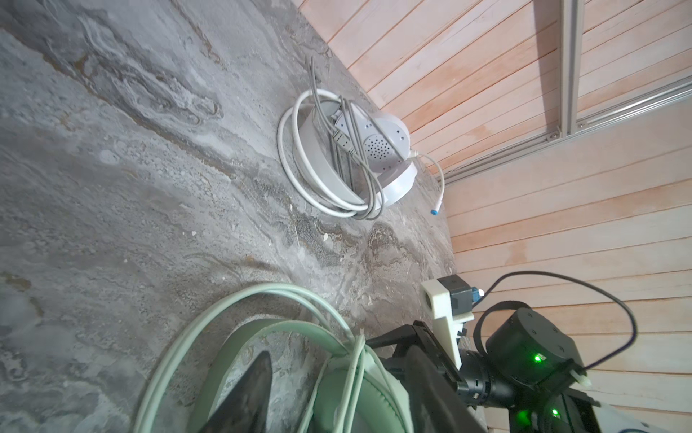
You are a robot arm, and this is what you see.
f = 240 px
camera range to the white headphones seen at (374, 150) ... 40.6 centimeters
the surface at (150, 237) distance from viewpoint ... 17.2 centimeters
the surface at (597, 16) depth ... 48.8 centimeters
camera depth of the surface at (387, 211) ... 48.8 centimeters
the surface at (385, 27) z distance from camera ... 48.8 centimeters
